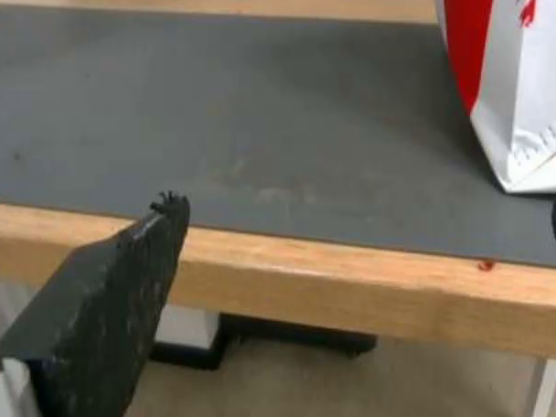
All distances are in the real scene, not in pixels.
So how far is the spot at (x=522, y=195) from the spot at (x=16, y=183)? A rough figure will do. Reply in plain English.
The segment joining the spot at (x=522, y=195) and the spot at (x=16, y=183) has a length of 0.31 m.
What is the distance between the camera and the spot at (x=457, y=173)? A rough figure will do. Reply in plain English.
The spot at (x=457, y=173) is at a depth of 0.27 m.
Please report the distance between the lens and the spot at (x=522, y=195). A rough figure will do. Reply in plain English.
The camera is separated from the spot at (x=522, y=195) by 0.24 m.
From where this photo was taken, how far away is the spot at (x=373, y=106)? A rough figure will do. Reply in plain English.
The picture puts the spot at (x=373, y=106) at a depth of 0.35 m.
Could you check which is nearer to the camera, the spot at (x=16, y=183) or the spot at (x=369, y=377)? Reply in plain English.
Between the spot at (x=16, y=183) and the spot at (x=369, y=377), the one that comes first in depth is the spot at (x=16, y=183).
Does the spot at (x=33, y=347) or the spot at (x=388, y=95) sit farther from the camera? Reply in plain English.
Between the spot at (x=33, y=347) and the spot at (x=388, y=95), the more distant from the lens is the spot at (x=388, y=95).
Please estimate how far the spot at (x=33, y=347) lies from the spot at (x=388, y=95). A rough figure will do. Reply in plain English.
Between the spot at (x=33, y=347) and the spot at (x=388, y=95), the distance is 0.33 m.
